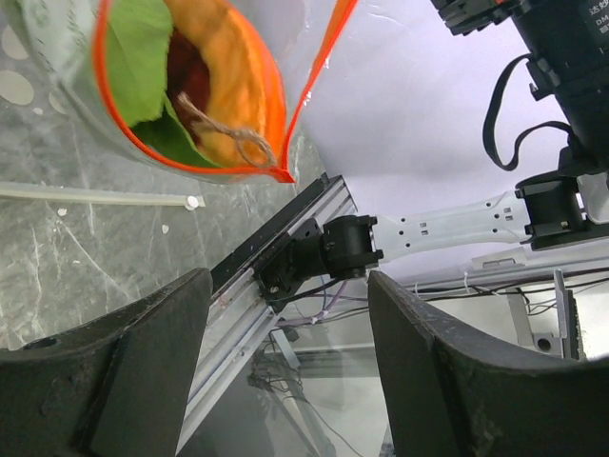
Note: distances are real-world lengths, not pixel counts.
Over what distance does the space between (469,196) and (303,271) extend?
1.281 ft

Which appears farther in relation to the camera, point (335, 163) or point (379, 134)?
point (335, 163)

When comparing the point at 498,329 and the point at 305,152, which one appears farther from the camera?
the point at 498,329

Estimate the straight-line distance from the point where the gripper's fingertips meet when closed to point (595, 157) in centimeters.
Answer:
18.3

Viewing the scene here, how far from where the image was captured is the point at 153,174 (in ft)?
1.38

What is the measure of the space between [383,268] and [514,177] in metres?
0.34

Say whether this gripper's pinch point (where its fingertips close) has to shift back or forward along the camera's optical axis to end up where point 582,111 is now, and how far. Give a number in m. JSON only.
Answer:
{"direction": "forward", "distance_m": 0.041}

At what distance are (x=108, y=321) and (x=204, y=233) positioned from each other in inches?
14.91

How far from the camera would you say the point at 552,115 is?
0.63 meters

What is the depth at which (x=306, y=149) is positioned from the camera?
2.394ft

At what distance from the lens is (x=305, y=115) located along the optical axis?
0.79m

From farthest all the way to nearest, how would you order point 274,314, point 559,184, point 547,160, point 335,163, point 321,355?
point 321,355
point 335,163
point 547,160
point 274,314
point 559,184

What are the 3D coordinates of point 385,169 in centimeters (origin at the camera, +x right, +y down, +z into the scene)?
(17.1, -12.6, 77.4)

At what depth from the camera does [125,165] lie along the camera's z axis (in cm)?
39.3

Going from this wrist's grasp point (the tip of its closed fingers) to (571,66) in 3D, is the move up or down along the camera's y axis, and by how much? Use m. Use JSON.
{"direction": "up", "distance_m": 0.099}

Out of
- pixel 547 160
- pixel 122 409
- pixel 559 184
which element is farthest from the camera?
pixel 547 160

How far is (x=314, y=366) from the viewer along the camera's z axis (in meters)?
1.14

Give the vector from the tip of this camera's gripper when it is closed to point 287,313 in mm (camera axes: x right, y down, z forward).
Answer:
(-26, 110, 430)

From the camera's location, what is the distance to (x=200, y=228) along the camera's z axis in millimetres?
459

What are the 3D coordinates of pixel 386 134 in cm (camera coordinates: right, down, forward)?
(16.6, -19.1, 74.1)

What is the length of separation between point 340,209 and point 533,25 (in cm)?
61.3

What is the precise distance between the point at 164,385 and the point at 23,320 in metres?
0.27

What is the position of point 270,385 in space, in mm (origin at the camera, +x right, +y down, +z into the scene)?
(-94, 442, 1064)

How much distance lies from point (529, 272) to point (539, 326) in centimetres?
14.3

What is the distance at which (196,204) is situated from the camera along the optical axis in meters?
0.46

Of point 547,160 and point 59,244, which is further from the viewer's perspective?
point 547,160

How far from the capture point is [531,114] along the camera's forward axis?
2.110 ft
